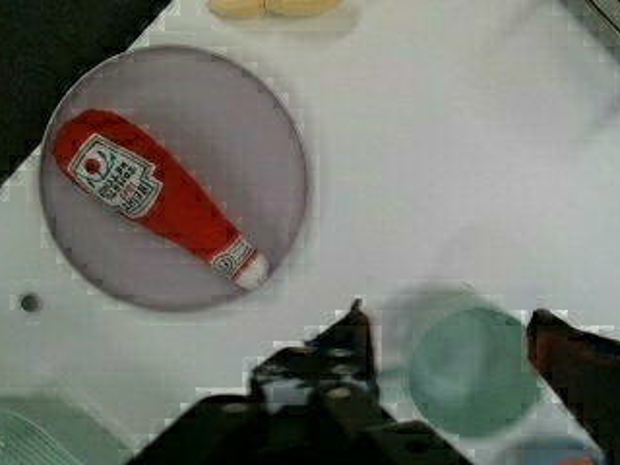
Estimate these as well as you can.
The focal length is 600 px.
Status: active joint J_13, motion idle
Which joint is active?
The active joint is J_13.

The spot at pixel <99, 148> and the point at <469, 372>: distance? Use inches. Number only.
15.9

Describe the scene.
A toy-like ketchup bottle lies on a round grey plate on a white surface. Black gripper fingers reach in from the bottom, on either side of a round pale green object. Other items are partly visible at the edges, including something tan at the top and a green ribbed object at the lower left.

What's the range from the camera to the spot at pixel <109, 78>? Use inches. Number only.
22.3

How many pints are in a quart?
Two pints.

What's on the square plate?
The plate is round; a ketchup bottle is on it.

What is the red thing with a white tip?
A ketchup bottle, possibly a toy.

